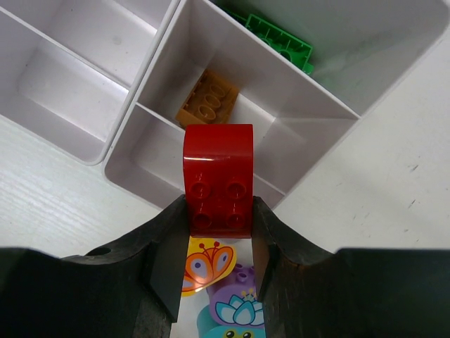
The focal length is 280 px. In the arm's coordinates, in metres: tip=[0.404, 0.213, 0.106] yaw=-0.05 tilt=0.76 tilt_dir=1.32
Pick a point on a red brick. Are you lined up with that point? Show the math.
Red brick: at (218, 172)
Where the gripper would land if lowered straight down: (220, 202)
Offset right in the picture ≈ -0.004 m
Offset up in the picture ≈ 0.020 m
Picture right, in the arm's axes = (cos(yaw), sin(yaw)) = (cos(-0.05), sin(-0.05)) = (0.999, -0.050)
Picture up, in the arm's axes = (-sin(yaw), cos(yaw)) = (0.050, 0.999)
Move = offset right · picture right + offset up · picture up = -0.004 · (0.999, -0.050) + 0.020 · (0.050, 0.999) = (-0.003, 0.020) m
Goal = tip + move = (0.404, 0.213) + (-0.003, 0.020) = (0.401, 0.233) m
Length of the move = √((-0.003)² + 0.020²) = 0.02022 m
Lined up (within 0.02 m)? 0.02022 ≥ 0.02, so no
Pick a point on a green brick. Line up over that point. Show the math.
Green brick: at (281, 42)
Where the gripper would land if lowered straight down: (220, 202)
Offset right in the picture ≈ 0.047 m
Offset up in the picture ≈ 0.097 m
Picture right, in the arm's axes = (cos(yaw), sin(yaw)) = (cos(-0.05), sin(-0.05)) = (0.999, -0.050)
Picture up, in the arm's axes = (-sin(yaw), cos(yaw)) = (0.050, 0.999)
Move = offset right · picture right + offset up · picture up = 0.047 · (0.999, -0.050) + 0.097 · (0.050, 0.999) = (0.052, 0.095) m
Goal = tip + move = (0.404, 0.213) + (0.052, 0.095) = (0.456, 0.308) m
Length of the move = √(0.052² + 0.095²) = 0.108 m
Already lined up (within 0.02 m)? 0.108 ≥ 0.02, so no
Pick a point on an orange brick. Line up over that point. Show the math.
Orange brick: at (207, 105)
Where the gripper would land if lowered straight down: (220, 202)
Offset right in the picture ≈ -0.002 m
Offset up in the picture ≈ 0.056 m
Picture right, in the arm's axes = (cos(yaw), sin(yaw)) = (cos(-0.05), sin(-0.05)) = (0.999, -0.050)
Picture up, in the arm's axes = (-sin(yaw), cos(yaw)) = (0.050, 0.999)
Move = offset right · picture right + offset up · picture up = -0.002 · (0.999, -0.050) + 0.056 · (0.050, 0.999) = (0.001, 0.056) m
Goal = tip + move = (0.404, 0.213) + (0.001, 0.056) = (0.405, 0.269) m
Length of the move = √(0.001² + 0.056²) = 0.056 m
Already lined up (within 0.02 m)? 0.056 ≥ 0.02, so no
